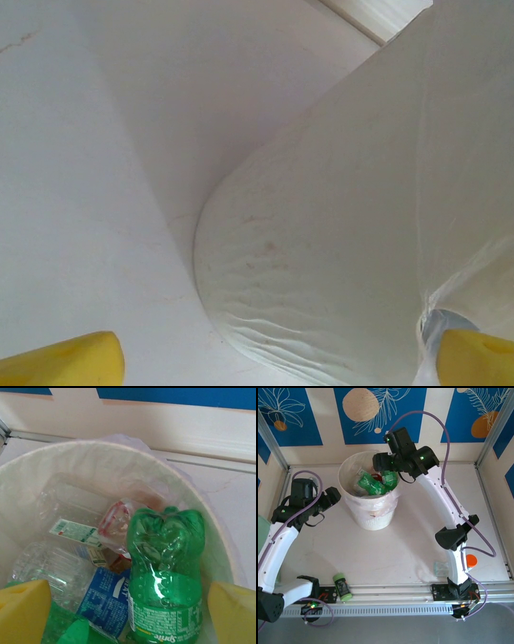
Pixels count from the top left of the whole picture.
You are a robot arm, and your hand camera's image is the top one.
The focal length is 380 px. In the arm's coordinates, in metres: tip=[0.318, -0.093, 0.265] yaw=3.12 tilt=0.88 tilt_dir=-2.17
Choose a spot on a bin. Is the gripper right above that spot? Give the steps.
Bin: pixel (349, 269)
Going straight down, the gripper lands at: (106, 323)
Offset right in the picture ≈ 0.054 m
Offset up in the picture ≈ 0.026 m
Picture right, in the arm's axes = (cos(yaw), sin(yaw)) = (cos(3.12), sin(3.12)) = (-1.000, 0.022)
Picture up, in the arm's axes = (-sin(yaw), cos(yaw)) = (-0.022, -1.000)
Move = offset right × picture right + offset up × picture up = 0.054 × (-1.000, 0.022) + 0.026 × (-0.022, -1.000) = (-0.055, -0.025) m
Goal = tip + move = (0.318, -0.093) + (-0.055, -0.025) = (0.263, -0.118) m
Distance to move = √((-0.055)² + (-0.025)²) = 0.060 m
Lined up (within 0.02 m)? 0.060 ≥ 0.02, so no
